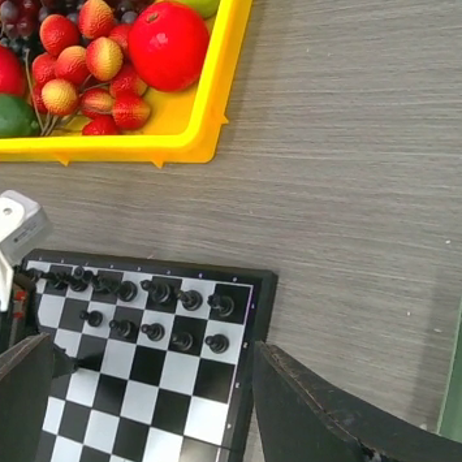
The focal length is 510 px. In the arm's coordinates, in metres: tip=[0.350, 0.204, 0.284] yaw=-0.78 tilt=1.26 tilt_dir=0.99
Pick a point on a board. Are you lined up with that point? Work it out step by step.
Board: pixel (145, 434)
Going straight down, the gripper lands at: (339, 419)
Offset right in the image ≈ -0.153 m
Offset up in the image ≈ -0.007 m
Image right, in the arm's axes = (cos(yaw), sin(yaw)) = (cos(-0.78), sin(-0.78)) = (0.711, -0.703)
Image up, in the arm's axes = (-sin(yaw), cos(yaw)) = (0.703, 0.711)
Move = offset right × image right + offset up × image up = -0.153 × (0.711, -0.703) + (-0.007) × (0.703, 0.711) = (-0.114, 0.103) m
New position = tip + move = (0.350, 0.204) + (-0.114, 0.103) = (0.236, 0.307) m
Length of the move = √((-0.114)² + 0.103²) = 0.154 m
Lined up (within 0.02 m)? 0.154 ≥ 0.02, so no
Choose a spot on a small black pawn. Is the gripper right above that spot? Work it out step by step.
Small black pawn: pixel (216, 342)
Going straight down, the gripper lands at: (339, 419)
Offset right in the image ≈ -0.080 m
Offset up in the image ≈ 0.058 m
Image right, in the arm's axes = (cos(yaw), sin(yaw)) = (cos(-0.78), sin(-0.78)) = (0.711, -0.703)
Image up, in the arm's axes = (-sin(yaw), cos(yaw)) = (0.703, 0.711)
Move = offset right × image right + offset up × image up = -0.080 × (0.711, -0.703) + 0.058 × (0.703, 0.711) = (-0.016, 0.097) m
New position = tip + move = (0.350, 0.204) + (-0.016, 0.097) = (0.334, 0.301) m
Length of the move = √((-0.016)² + 0.097²) = 0.098 m
Lined up (within 0.02 m)? 0.098 ≥ 0.02, so no
